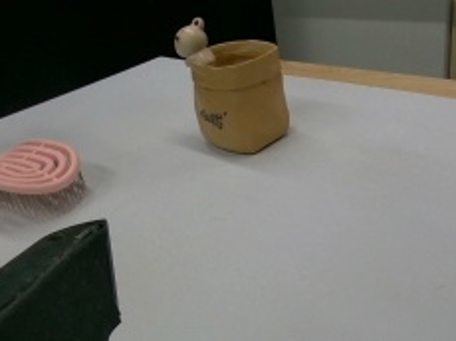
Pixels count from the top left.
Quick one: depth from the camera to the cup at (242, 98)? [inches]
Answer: 13.4 inches from the camera.
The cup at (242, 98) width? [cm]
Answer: My estimate is 7.6 centimeters.
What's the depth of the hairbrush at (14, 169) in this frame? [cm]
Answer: It's about 35.5 centimeters away.
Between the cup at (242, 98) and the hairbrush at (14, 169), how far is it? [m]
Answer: Estimated: 0.199 meters.
